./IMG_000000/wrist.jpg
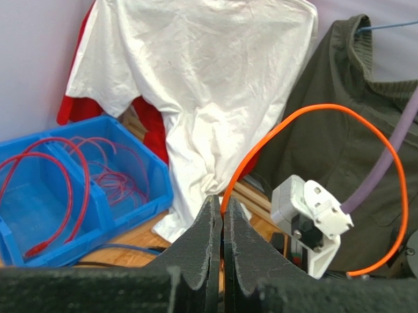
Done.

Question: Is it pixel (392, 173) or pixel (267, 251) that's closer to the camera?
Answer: pixel (267, 251)

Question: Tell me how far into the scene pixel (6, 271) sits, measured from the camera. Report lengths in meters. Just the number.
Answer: 0.034

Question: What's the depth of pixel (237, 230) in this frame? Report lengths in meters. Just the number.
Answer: 0.102

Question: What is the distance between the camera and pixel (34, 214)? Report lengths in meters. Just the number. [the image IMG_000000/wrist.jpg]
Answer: 0.666

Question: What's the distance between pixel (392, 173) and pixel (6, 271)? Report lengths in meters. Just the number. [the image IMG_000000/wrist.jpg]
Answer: 0.557

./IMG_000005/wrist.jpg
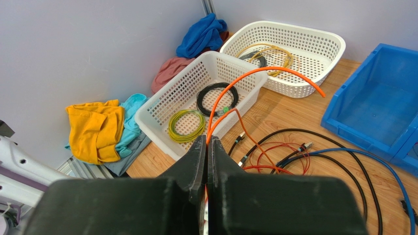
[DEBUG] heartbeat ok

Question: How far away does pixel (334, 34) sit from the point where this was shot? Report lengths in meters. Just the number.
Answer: 0.617

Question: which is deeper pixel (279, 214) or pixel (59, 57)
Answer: pixel (59, 57)

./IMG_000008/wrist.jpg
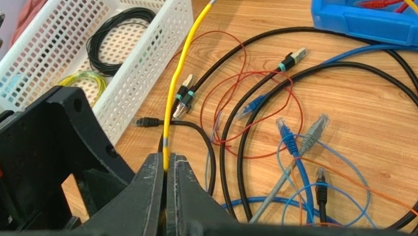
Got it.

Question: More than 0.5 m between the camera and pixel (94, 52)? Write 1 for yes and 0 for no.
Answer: 1

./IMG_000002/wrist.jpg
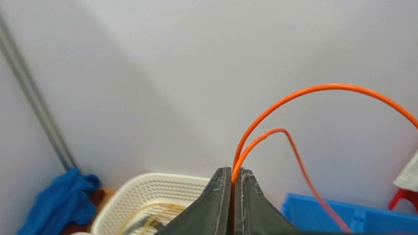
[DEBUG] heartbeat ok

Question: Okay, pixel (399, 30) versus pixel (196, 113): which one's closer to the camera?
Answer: pixel (399, 30)

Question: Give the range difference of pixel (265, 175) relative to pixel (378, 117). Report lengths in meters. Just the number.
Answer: 0.175

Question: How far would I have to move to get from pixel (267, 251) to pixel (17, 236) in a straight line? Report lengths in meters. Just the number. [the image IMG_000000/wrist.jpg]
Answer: 0.650

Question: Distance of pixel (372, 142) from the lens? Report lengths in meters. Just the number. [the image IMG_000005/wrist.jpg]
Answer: 0.441

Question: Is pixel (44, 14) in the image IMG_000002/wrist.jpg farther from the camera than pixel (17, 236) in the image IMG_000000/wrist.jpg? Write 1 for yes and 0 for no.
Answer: 1

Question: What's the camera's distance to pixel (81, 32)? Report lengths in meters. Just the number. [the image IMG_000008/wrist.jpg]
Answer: 0.688

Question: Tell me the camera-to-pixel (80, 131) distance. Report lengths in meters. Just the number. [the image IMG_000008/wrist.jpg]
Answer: 0.199

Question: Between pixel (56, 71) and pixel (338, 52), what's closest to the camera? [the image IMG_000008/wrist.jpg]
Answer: pixel (338, 52)

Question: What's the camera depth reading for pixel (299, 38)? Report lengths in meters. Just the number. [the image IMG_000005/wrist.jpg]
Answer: 0.703

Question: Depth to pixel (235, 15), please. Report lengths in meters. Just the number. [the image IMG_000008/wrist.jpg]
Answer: 0.610

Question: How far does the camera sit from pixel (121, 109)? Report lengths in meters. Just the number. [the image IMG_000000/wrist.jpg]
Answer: 0.768

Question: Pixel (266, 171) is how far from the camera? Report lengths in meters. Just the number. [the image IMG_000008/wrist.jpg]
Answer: 0.462

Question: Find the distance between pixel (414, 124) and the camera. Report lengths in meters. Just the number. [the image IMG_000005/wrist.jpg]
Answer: 0.391

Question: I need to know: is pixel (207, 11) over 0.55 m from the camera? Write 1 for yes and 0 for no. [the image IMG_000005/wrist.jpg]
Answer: 1

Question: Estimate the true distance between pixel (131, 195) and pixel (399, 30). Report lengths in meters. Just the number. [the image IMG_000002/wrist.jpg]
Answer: 0.712

